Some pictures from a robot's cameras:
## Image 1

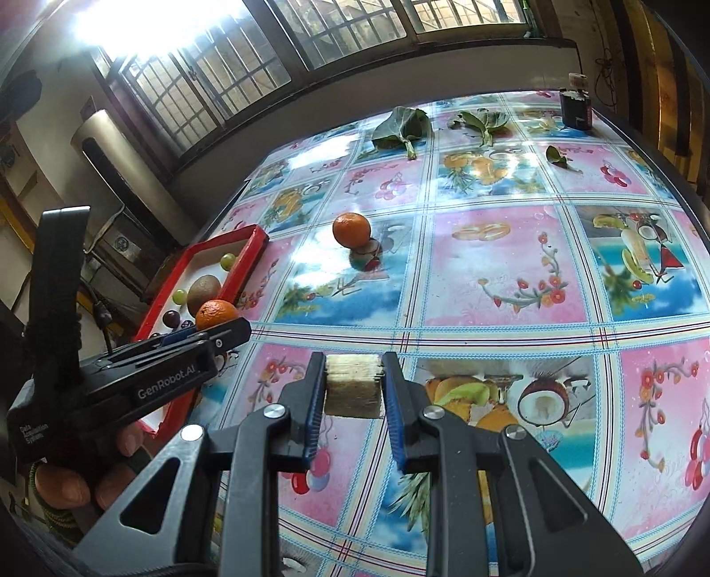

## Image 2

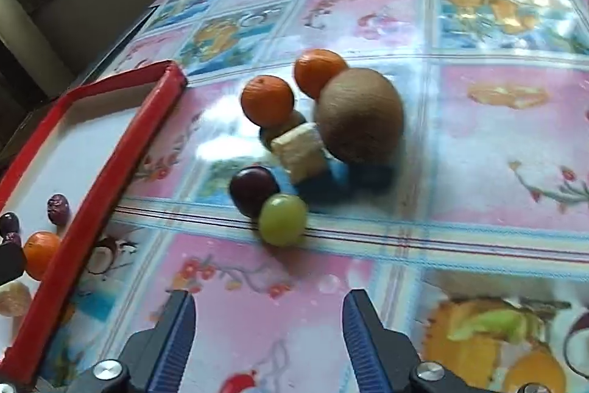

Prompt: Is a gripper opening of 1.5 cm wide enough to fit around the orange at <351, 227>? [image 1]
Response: no

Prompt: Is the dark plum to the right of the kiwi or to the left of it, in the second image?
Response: left

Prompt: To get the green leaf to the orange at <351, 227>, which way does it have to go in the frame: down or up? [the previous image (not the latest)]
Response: down

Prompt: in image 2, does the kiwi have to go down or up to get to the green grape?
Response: down

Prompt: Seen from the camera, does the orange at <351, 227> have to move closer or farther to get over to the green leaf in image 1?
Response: farther

